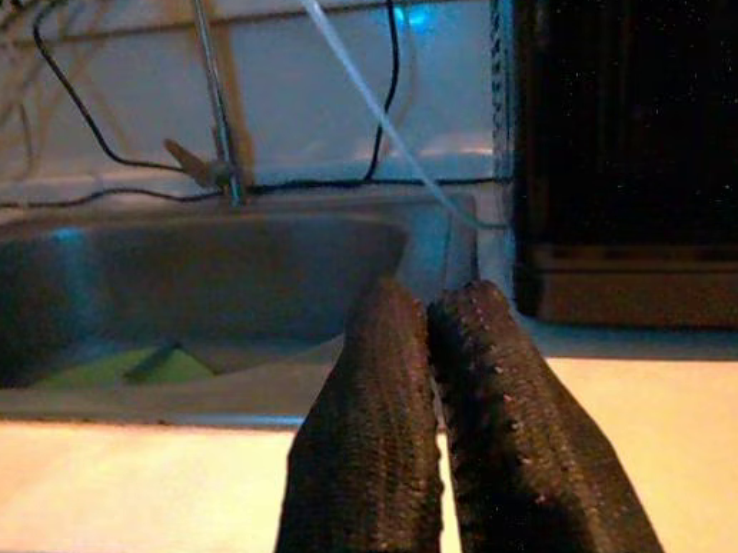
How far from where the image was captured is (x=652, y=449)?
7.22 inches

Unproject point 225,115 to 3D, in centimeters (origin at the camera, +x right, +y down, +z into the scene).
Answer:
(-14.7, -16.5, 58.6)

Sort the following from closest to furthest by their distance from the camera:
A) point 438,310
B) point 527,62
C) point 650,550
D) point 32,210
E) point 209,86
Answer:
1. point 650,550
2. point 438,310
3. point 527,62
4. point 209,86
5. point 32,210

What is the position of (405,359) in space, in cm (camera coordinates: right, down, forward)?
(0.5, 1.1, 7.3)

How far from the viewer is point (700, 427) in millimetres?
191

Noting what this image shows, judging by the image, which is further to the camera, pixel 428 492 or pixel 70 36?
pixel 70 36

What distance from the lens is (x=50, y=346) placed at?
621 mm

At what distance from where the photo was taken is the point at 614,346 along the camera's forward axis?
0.811 ft

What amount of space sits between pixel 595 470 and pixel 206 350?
606 millimetres

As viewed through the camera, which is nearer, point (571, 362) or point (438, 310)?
point (438, 310)

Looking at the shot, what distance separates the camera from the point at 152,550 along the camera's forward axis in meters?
0.164

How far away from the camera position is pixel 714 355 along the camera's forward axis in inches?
9.07

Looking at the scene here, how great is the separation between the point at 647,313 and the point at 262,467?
0.576ft

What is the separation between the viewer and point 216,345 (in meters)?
0.631

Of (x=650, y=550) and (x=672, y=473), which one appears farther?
(x=672, y=473)

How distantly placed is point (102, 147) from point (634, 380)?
66.2cm

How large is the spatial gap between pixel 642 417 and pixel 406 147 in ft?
1.512

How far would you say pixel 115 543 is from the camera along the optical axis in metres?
0.168

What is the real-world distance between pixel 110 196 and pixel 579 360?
0.635 m

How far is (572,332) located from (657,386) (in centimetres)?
5.4

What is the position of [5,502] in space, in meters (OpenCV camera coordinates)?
(-0.117, 0.073, 0.191)

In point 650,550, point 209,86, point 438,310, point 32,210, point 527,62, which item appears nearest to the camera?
point 650,550

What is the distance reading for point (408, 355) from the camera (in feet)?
0.245
